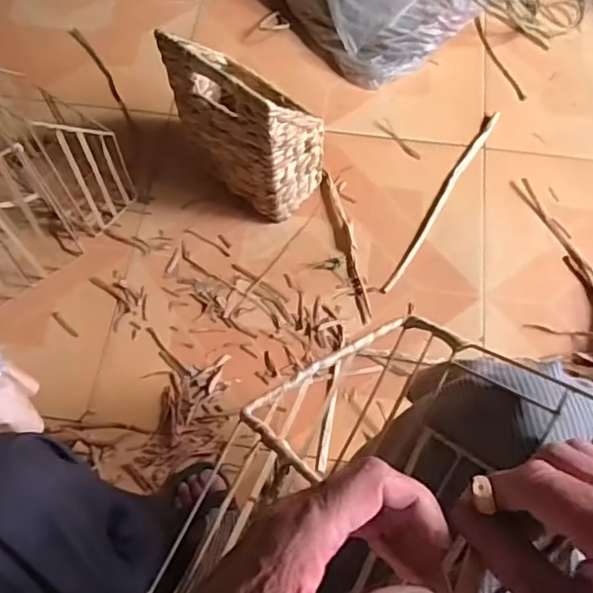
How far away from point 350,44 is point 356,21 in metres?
0.041

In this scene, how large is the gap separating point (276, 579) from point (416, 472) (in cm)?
21.1

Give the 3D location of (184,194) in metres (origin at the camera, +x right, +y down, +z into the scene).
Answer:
(-0.200, -0.182, 1.014)

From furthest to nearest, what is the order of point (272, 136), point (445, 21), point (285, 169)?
point (445, 21), point (285, 169), point (272, 136)

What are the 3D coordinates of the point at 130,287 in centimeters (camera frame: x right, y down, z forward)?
(-27.5, -1.5, 94.0)

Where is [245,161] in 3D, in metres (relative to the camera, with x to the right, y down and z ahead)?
(-0.078, -0.206, 0.872)

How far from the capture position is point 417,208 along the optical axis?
101.5 cm

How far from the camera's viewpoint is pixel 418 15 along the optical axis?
1076mm

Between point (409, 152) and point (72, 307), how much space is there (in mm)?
652

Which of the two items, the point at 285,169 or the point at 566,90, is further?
the point at 566,90

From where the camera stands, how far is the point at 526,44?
1.164 m

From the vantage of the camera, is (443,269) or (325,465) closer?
(325,465)

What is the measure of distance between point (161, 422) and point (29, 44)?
873 millimetres

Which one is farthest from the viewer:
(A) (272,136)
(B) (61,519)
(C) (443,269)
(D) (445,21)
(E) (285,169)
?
(D) (445,21)

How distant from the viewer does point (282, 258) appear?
96.9 centimetres

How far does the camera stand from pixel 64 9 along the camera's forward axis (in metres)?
1.162

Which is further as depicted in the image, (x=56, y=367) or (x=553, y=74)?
(x=553, y=74)

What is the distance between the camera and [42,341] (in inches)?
35.26

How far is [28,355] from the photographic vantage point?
883mm

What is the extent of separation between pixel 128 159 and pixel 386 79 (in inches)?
20.30

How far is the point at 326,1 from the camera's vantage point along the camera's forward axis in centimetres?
109.6

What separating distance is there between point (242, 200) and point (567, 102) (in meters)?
0.654

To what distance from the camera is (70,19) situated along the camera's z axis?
1.148 m
